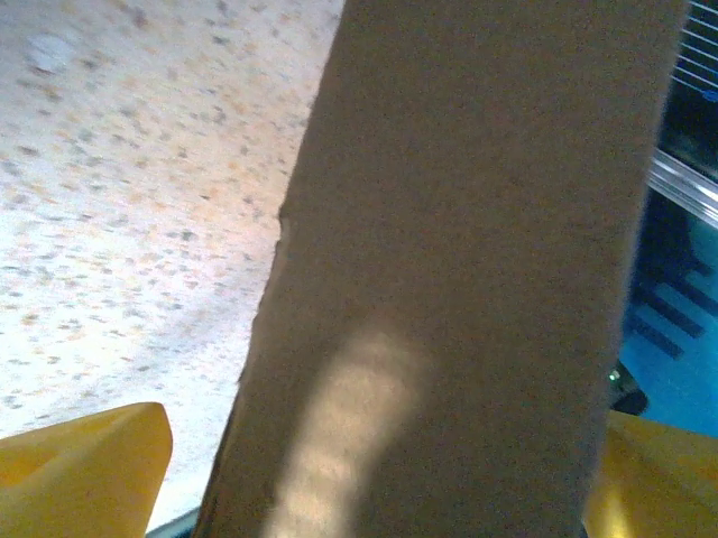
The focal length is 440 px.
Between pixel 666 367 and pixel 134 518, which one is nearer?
pixel 134 518

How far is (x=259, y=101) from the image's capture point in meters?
0.14

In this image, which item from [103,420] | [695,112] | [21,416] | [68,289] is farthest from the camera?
[695,112]

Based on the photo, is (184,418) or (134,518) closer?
(134,518)

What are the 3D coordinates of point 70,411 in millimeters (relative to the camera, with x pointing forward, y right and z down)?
(172, -115, 57)

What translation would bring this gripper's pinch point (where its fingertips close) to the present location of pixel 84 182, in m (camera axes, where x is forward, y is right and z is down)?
(0.019, -0.072, -0.057)

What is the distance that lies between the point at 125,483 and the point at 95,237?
0.249 ft

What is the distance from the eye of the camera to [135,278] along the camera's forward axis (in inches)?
5.85

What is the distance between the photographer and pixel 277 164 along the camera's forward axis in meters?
0.16

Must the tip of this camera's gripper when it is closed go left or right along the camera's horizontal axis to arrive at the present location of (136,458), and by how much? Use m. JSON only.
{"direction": "left", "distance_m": 0.043}

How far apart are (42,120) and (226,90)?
4.7 cm

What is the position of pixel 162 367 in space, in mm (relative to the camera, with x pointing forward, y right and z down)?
(200, -90, 45)

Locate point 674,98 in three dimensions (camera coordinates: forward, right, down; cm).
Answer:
(56.7, 41.5, -22.4)

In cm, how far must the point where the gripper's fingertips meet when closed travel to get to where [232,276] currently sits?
11.8

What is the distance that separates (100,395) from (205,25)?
0.15 m

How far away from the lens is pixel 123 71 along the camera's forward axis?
0.10m

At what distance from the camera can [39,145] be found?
9.8 centimetres

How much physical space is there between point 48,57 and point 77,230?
4.8 centimetres

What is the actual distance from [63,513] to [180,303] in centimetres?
12.0

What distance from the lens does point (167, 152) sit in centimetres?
12.5

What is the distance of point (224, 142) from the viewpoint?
13.8cm

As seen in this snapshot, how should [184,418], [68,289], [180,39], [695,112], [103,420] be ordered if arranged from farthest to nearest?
[695,112], [184,418], [68,289], [180,39], [103,420]

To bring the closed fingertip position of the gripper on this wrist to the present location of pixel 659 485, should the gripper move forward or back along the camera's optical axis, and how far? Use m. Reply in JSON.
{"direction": "back", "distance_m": 0.029}

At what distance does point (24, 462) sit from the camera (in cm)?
7.1

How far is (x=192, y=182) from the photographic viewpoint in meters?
0.14

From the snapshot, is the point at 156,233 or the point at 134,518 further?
the point at 156,233

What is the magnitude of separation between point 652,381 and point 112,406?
724 mm
